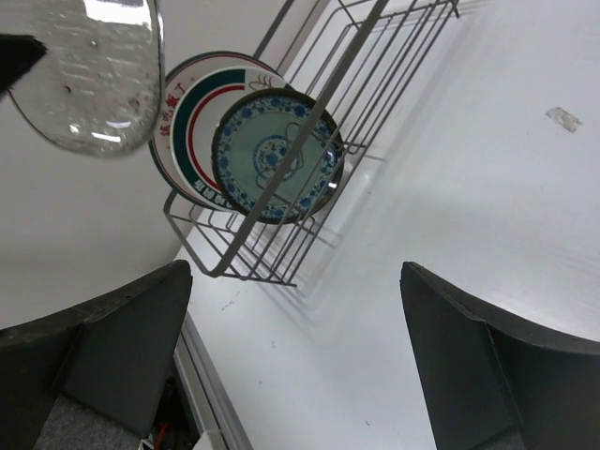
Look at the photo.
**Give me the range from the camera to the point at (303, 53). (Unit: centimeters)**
70.3

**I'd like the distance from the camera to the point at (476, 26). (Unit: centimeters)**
38.8

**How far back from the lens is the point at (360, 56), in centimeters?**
53.6

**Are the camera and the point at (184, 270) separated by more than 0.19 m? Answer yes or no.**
no

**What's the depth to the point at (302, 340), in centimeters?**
37.3

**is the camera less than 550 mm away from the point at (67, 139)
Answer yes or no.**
yes

